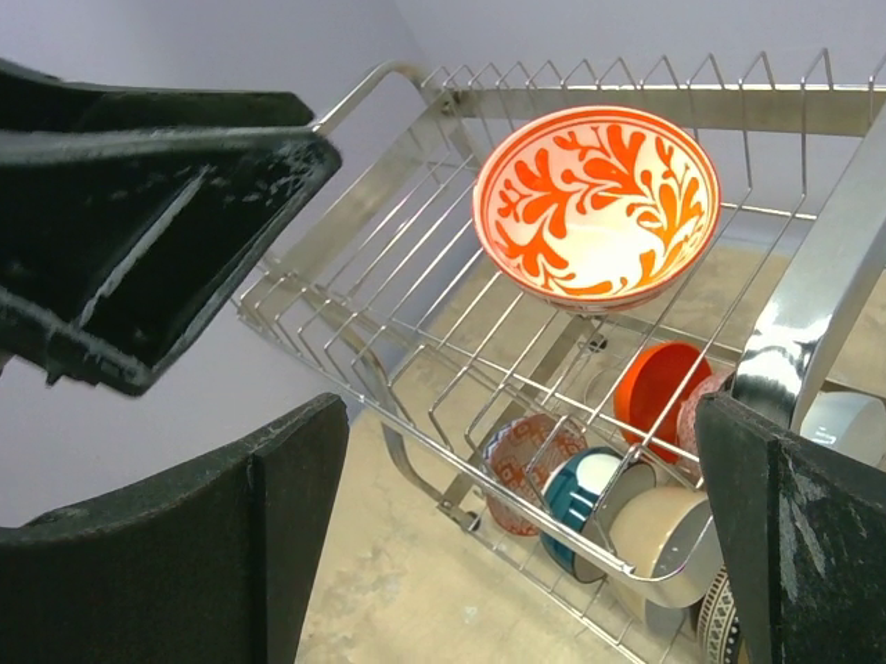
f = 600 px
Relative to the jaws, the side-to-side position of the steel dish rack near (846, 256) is 93 mm to the right.
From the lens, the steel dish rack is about 172 mm away.
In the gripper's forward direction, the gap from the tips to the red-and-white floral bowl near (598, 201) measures 170 mm.
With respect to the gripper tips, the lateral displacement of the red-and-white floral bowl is 39 mm to the right.
